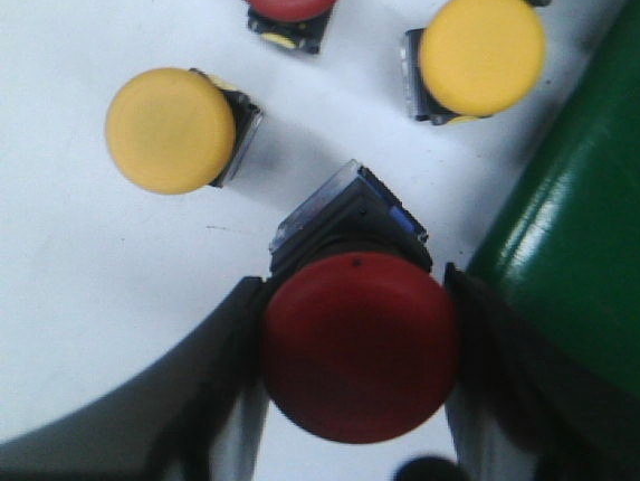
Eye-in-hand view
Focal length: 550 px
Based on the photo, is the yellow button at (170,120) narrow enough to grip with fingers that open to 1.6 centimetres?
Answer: No
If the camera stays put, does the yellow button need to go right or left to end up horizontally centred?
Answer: Right
